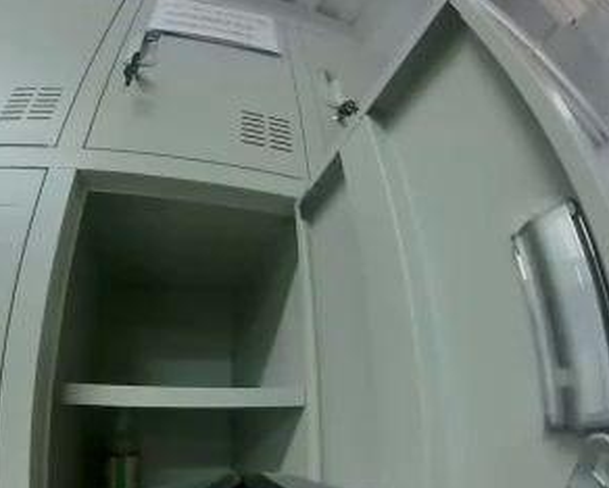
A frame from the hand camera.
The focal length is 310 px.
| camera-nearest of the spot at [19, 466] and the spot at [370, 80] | the spot at [19, 466] |
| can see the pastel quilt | 0 |
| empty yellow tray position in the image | can't see any empty yellow tray |
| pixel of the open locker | [180, 318] |
